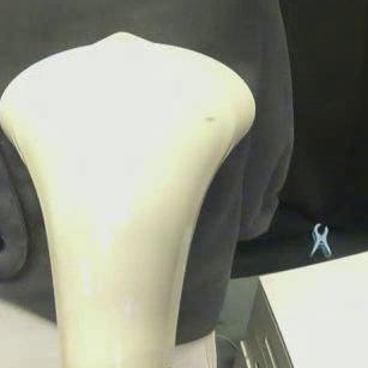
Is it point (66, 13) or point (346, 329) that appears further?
point (346, 329)

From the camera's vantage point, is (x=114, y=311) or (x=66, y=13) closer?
(x=114, y=311)

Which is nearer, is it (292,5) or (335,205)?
(292,5)

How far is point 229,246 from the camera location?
269mm

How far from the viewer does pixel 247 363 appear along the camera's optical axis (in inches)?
30.21

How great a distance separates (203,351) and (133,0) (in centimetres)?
31.4

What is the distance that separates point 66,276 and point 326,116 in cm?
110.5

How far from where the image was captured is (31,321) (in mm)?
249

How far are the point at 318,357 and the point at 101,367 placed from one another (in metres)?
0.55

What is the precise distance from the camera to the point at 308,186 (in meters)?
1.24

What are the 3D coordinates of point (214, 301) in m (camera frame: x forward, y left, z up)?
(0.283, -0.026, -0.102)

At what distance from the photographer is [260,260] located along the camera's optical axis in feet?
4.64

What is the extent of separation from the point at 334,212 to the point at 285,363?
2.873 feet

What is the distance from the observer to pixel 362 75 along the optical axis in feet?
3.21

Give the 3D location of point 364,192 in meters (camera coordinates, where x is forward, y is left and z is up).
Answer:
(1.235, -0.633, -0.022)

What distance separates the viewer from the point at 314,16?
88.1cm

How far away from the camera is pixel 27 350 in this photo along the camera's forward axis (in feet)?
0.85
